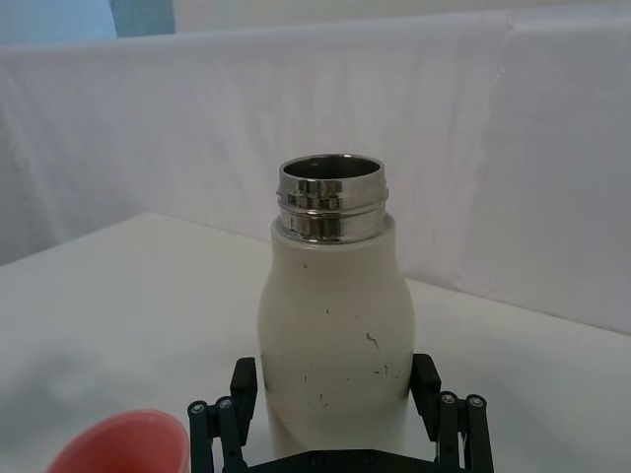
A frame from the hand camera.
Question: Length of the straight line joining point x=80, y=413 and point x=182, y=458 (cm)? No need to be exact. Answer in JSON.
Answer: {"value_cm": 18}

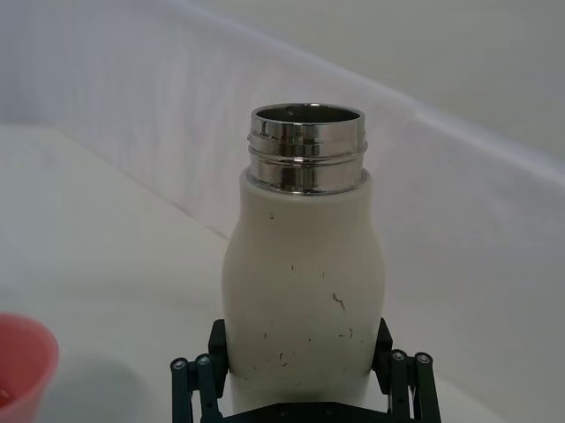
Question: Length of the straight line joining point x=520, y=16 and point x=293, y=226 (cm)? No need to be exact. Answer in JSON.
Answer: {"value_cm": 48}

